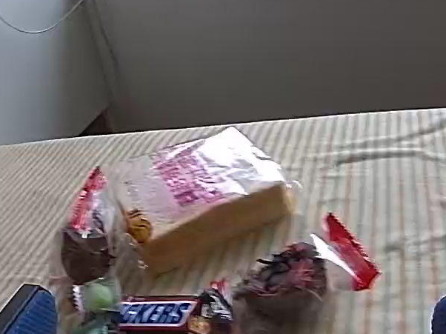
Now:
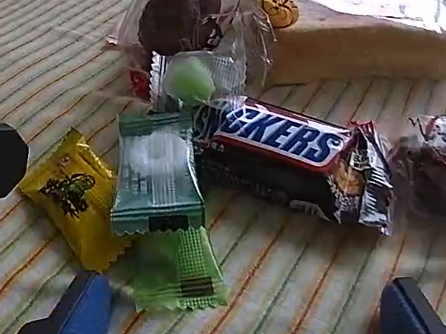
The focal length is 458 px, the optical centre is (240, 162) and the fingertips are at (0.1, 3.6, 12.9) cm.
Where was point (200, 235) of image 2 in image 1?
out of view
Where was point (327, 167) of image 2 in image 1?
[183, 325]
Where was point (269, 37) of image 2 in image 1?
[138, 250]
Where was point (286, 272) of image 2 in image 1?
out of view
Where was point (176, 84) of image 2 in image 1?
[90, 302]
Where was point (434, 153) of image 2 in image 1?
[250, 290]
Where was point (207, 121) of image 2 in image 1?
[112, 320]
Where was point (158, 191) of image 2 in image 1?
out of view
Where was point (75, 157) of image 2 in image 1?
out of view
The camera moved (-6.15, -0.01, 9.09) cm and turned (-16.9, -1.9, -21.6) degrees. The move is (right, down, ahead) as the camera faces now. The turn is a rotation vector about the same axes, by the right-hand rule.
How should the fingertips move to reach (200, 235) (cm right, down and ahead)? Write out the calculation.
Same point in image 1: out of view, so can't triangulate
Estimated depth ≈ 12.8 cm
Right of the camera = (x - centre x) * depth / focal length = (200 - 240) * 12.8 / 458 = -1.1 cm
Down from the camera = (y - centre y) * depth / focal length = (235 - 162) * 12.8 / 458 = 2.0 cm
From the fingertips = (right, down, depth) - fingertips = (-1.1, 2.0, 12.8) - (0.1, 3.6, 12.9) = (-1.2, -1.6, -0.1) cm
Would the fingertips close on that exact spot? maybe
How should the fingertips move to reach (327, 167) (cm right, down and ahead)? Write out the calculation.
Same point in image 1: (183, 325)
Lens distortion: small
Corrected for the turn = (183, 325) rotated by (16.9, 1.9, 21.6) degrees = (172, 159)
Parallax in x = 172 - 327 = -155 px
Pixels from centre = 172 - 240 = -68 px
Depth = (focal length * move right - pixels from centre * move ahead) / parallax = (458 * (-6.15) - (-68) * 9.09) / (-155) = (-2816.7 - (-618.12)) / (-155) = -2198.58 / (-155) = 14.2 cm
Right of the camera = (x - centre x) * depth / focal length = (327 - 240) * 14.2 / 458 = 2.7 cm
Down from the camera = (y - centre y) * depth / focal length = (167 - 162) * 14.2 / 458 = 0.2 cm
From the fingertips = (right, down, depth) - fingertips = (2.7, 0.2, 14.2) - (0.1, 3.6, 12.9) = (2.6, -3.4, 1.3) cm
Would the fingertips close on that exact spot? no
